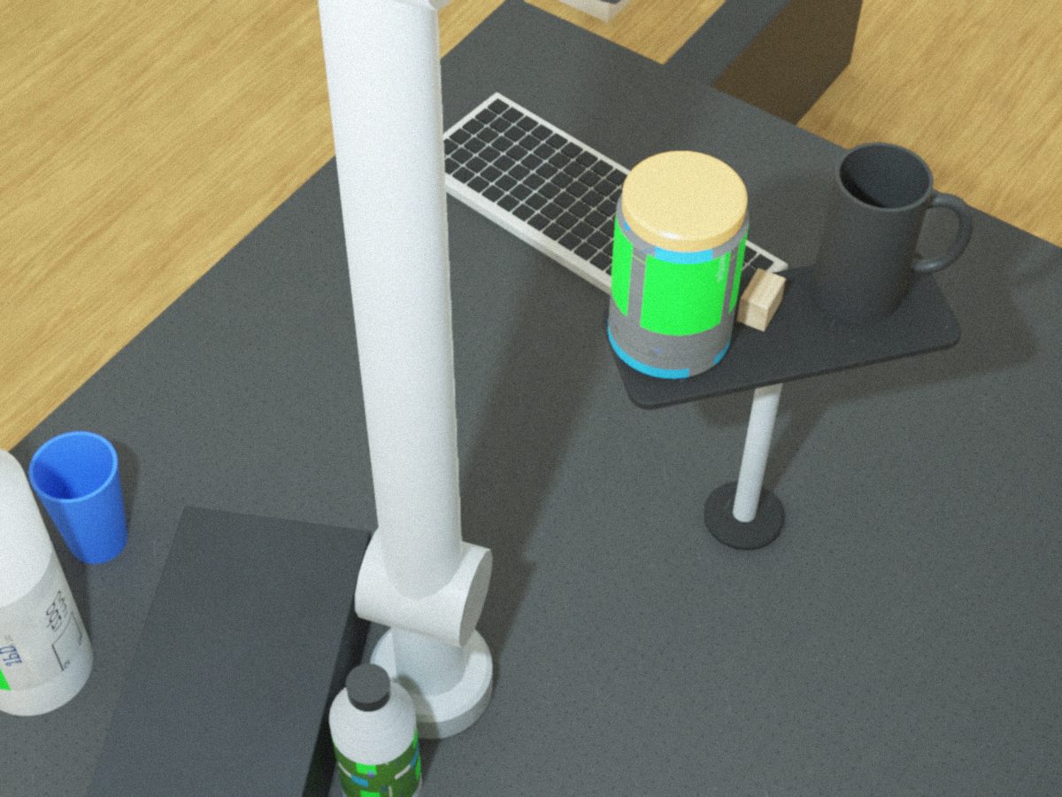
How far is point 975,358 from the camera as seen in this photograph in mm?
1524

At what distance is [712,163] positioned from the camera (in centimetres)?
111.2

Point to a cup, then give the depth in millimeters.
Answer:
(77, 477), 1369 millimeters

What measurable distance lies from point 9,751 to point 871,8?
2141 millimetres

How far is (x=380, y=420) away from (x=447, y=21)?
2005mm

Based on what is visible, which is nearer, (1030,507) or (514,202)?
(1030,507)

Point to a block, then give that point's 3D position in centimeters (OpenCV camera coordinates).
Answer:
(761, 299), at (16.2, -6.9, 119.6)

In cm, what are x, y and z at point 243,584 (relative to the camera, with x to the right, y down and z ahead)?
(-21.4, 13.8, 126.4)

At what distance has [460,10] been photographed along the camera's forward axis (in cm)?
292.2

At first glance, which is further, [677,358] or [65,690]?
[65,690]

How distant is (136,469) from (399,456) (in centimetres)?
48.3

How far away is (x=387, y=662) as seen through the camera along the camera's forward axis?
4.232ft

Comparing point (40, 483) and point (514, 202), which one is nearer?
point (40, 483)

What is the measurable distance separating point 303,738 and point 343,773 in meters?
0.046

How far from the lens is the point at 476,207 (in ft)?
5.330

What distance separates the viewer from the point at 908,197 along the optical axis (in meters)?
1.188

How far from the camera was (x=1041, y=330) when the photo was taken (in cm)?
154.5

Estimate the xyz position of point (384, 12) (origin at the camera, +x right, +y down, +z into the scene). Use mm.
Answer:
(-66, -173, 761)

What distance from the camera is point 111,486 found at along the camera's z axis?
1314 millimetres
